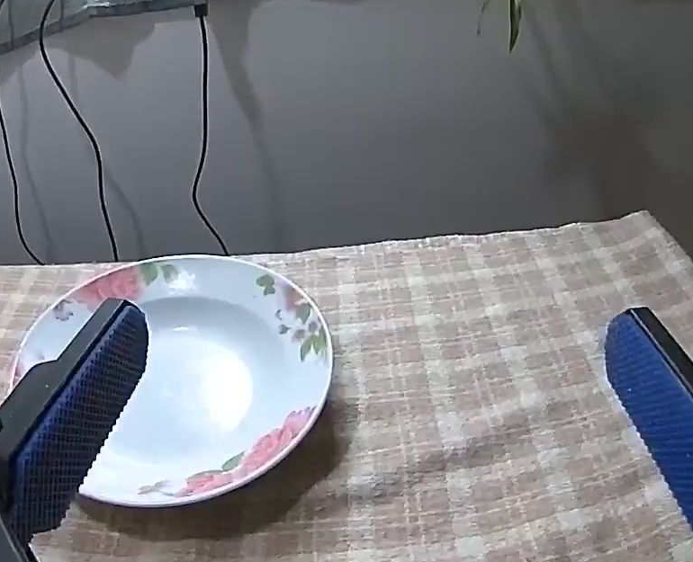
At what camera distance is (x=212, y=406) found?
290 mm

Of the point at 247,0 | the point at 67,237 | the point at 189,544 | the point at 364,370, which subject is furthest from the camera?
the point at 67,237

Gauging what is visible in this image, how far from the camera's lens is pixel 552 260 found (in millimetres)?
383

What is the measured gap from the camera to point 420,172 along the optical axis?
1.884 feet

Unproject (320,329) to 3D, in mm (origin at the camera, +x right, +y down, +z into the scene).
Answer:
(-14, 26, 297)

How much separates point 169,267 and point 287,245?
0.279 m

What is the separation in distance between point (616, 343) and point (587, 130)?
53.0 cm

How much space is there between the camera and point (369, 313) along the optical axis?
353 mm

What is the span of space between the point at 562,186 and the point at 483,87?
6.51 inches

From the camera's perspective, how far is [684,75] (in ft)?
1.715

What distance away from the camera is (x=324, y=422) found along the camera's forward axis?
11.34 inches

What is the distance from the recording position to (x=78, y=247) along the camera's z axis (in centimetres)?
60.4

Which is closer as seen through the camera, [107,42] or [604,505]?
[604,505]

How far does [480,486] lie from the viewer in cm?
25.1

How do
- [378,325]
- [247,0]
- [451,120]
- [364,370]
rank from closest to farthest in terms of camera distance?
[364,370]
[378,325]
[247,0]
[451,120]

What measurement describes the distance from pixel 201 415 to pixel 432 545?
0.134 meters

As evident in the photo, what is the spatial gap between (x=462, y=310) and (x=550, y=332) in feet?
0.191

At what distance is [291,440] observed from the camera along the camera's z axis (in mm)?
242

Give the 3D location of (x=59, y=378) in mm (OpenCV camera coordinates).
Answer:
(-48, 19, 84)

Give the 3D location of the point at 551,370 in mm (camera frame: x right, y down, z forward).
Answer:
(117, 56, 306)

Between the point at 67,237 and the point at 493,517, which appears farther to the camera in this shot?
the point at 67,237

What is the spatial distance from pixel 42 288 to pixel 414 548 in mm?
312

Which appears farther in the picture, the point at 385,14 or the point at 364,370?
the point at 385,14
